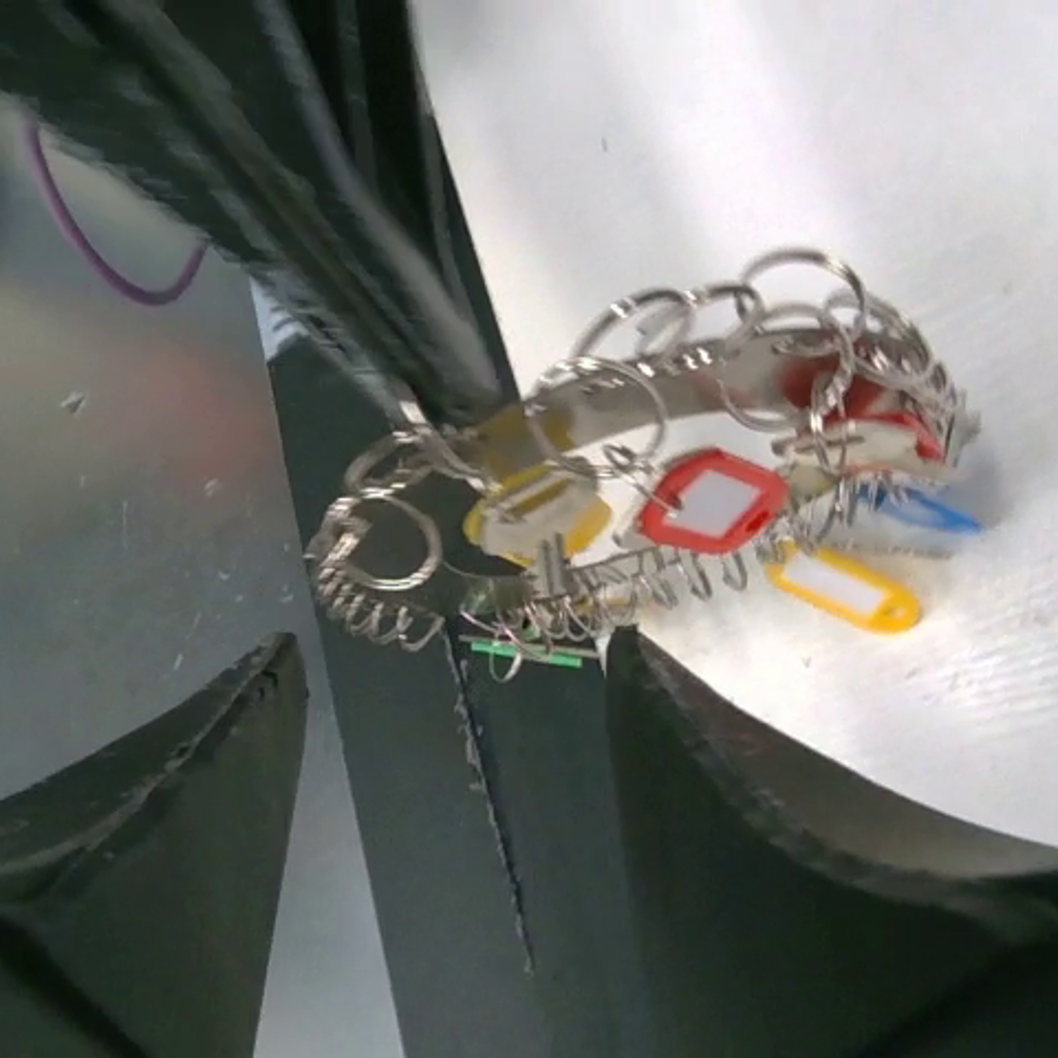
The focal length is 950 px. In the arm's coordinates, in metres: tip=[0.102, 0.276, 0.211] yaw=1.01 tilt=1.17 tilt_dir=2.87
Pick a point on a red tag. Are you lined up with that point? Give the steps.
Red tag: pixel (717, 501)
Spot straight below the gripper: (800, 689)
Gap right in the picture ≈ 0.030 m, after correcting for the viewing angle (in raw pixels, the point is left of the landing spot)
Gap up in the picture ≈ 0.028 m
Picture right, in the arm's axes = (cos(yaw), sin(yaw)) = (cos(1.01), sin(1.01)) = (0.532, 0.847)
Picture up, in the arm's axes = (-sin(yaw), cos(yaw)) = (-0.847, 0.532)
Move = gap right × picture right + gap up × picture up = 0.030 × (0.532, 0.847) + 0.028 × (-0.847, 0.532) = (-0.008, 0.040) m
Target = tip + move = (0.102, 0.276) + (-0.008, 0.040) = (0.094, 0.316) m
Distance to move = √((-0.008)² + 0.040²) = 0.041 m
Lined up (within 0.02 m)? 0.041 ≥ 0.02, so no
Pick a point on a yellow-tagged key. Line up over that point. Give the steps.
Yellow-tagged key: pixel (834, 583)
Spot straight below the gripper: (800, 689)
Gap right in the picture ≈ 0.014 m
Gap up in the picture ≈ 0.034 m
Picture right, in the arm's axes = (cos(yaw), sin(yaw)) = (cos(1.01), sin(1.01)) = (0.532, 0.847)
Picture up, in the arm's axes = (-sin(yaw), cos(yaw)) = (-0.847, 0.532)
Move = gap right × picture right + gap up × picture up = 0.014 × (0.532, 0.847) + 0.034 × (-0.847, 0.532) = (-0.021, 0.030) m
Target = tip + move = (0.102, 0.276) + (-0.021, 0.030) = (0.081, 0.306) m
Distance to move = √((-0.021)² + 0.030²) = 0.037 m
Lined up before moving (within 0.02 m)? 0.037 ≥ 0.02, so no
